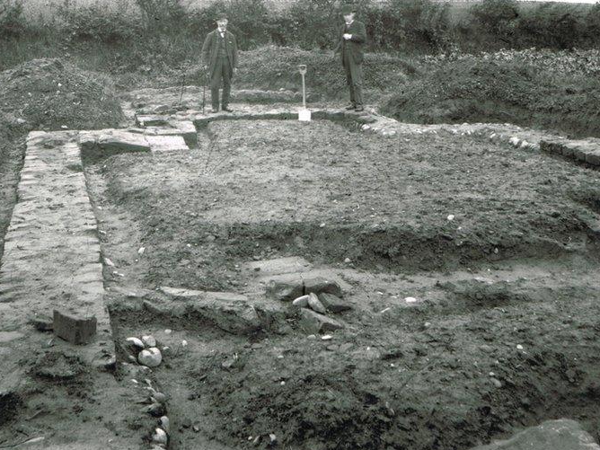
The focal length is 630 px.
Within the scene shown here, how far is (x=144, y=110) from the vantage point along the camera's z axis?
11605 mm

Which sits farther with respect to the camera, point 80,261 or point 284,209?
point 284,209

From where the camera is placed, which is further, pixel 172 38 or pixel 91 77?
pixel 172 38

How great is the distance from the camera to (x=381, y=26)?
66.6ft

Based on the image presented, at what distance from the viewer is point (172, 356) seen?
11.5 ft

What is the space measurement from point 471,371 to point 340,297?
1.10 meters

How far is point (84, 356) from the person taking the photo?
3.14 m

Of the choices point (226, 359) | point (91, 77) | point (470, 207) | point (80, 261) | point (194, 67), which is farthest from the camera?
point (194, 67)

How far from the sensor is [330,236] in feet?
16.1

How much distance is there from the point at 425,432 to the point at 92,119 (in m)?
8.15

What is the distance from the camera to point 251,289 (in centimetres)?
418

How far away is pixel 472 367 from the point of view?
3.09 metres

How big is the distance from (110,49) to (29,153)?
12141mm

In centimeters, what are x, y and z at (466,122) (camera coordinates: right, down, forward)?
(268, -165, 1029)

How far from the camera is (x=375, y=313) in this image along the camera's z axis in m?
3.83

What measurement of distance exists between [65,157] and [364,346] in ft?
17.1

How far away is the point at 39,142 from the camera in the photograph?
8.02 meters

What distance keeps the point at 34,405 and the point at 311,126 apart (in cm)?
762

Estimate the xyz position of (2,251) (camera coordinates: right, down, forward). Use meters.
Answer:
(-2.34, 0.21, 4.91)

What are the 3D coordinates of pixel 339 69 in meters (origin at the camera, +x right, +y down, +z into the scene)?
(0.89, -3.48, 14.17)

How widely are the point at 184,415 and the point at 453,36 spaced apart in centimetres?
1987

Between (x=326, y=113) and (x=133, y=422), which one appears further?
(x=326, y=113)

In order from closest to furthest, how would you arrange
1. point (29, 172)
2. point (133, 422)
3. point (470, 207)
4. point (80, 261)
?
point (133, 422)
point (80, 261)
point (470, 207)
point (29, 172)
